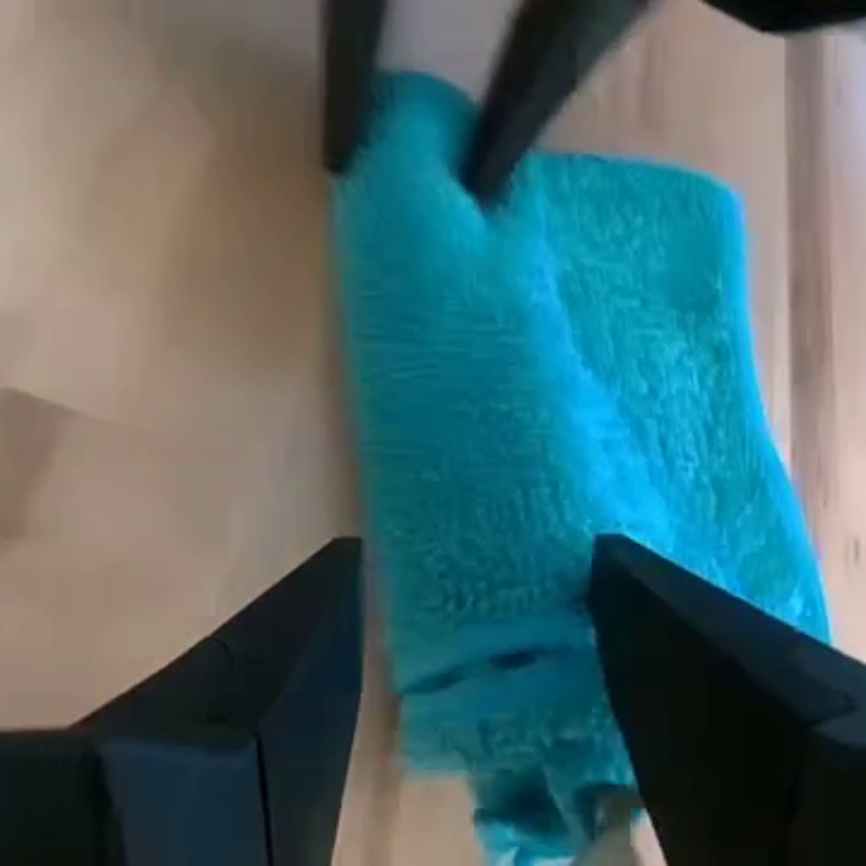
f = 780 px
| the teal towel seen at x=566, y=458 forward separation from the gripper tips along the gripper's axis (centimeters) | 2.4 |
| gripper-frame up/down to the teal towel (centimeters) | up by 0.7 |
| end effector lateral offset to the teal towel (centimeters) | right by 1.6 |
